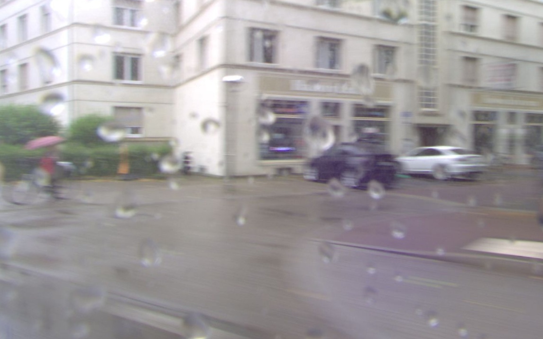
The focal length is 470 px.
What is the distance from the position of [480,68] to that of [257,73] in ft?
48.8

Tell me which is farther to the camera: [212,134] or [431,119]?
[431,119]

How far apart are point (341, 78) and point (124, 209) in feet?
47.8

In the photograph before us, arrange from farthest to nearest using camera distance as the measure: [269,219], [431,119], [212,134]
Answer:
[431,119], [212,134], [269,219]

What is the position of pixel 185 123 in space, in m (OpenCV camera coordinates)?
(-4.75, -2.47, 26.85)

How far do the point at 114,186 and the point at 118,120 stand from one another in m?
6.62

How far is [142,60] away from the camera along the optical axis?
2834 cm

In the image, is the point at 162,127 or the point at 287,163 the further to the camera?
the point at 162,127

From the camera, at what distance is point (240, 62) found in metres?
21.0

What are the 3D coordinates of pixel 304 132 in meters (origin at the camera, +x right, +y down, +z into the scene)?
(1.64, -1.77, 22.67)

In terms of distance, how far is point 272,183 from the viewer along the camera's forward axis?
18.3 metres

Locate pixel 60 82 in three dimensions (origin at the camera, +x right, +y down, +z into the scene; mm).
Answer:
(-11852, -4793, 28129)

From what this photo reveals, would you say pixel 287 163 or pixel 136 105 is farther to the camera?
pixel 136 105

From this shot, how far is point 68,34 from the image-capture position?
27.4m

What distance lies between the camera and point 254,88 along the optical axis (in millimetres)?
21280

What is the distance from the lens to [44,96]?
29901 mm

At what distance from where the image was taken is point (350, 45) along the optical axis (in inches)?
916

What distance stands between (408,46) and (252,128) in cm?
1023

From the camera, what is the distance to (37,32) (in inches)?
1206

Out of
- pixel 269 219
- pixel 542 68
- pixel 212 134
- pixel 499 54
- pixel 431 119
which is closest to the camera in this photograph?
pixel 269 219

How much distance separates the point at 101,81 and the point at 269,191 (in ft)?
52.0

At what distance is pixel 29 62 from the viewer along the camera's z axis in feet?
105

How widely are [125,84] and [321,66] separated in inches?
460
